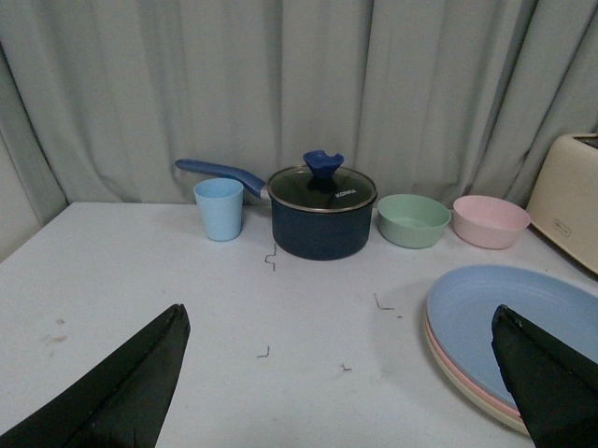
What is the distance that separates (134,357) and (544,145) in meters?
0.722

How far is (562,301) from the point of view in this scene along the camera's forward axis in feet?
1.511

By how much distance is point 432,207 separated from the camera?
641 mm

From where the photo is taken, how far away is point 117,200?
2.314 feet

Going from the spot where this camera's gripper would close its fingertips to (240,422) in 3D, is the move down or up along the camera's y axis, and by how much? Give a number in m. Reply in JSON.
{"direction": "down", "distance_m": 0.158}

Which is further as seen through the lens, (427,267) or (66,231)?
(66,231)

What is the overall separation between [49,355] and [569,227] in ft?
2.387

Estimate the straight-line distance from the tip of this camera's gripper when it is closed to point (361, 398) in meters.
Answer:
0.306

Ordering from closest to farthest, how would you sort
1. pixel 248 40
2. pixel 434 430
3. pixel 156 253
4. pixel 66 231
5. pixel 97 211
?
pixel 434 430, pixel 248 40, pixel 156 253, pixel 66 231, pixel 97 211

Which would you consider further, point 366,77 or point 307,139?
point 307,139

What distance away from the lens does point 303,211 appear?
1.697ft

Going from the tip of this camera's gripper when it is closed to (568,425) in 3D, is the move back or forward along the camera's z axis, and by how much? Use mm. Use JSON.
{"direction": "back", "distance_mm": 27}

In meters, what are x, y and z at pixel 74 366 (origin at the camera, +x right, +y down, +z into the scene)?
(-0.241, 0.147, 0.396)

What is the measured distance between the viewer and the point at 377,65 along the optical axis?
0.540 meters

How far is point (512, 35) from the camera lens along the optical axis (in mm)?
543

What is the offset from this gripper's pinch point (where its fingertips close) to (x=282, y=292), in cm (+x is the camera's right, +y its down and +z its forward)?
(-3.0, 6.4, 40.3)

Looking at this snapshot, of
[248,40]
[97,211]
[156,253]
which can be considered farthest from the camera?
[97,211]

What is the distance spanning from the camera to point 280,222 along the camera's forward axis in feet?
1.838

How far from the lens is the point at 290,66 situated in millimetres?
543

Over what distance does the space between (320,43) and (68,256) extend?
19.40 inches

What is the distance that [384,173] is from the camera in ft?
2.125

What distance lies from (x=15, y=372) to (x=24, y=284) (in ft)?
0.547

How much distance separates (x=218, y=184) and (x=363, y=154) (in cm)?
24.6

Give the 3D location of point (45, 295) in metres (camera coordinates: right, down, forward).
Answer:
(-0.339, 0.088, 0.494)

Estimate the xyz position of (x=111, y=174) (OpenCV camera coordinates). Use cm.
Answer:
(-33.4, -9.9, 66.2)

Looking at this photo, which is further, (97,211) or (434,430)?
(97,211)

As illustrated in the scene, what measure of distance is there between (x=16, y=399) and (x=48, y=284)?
18.9cm
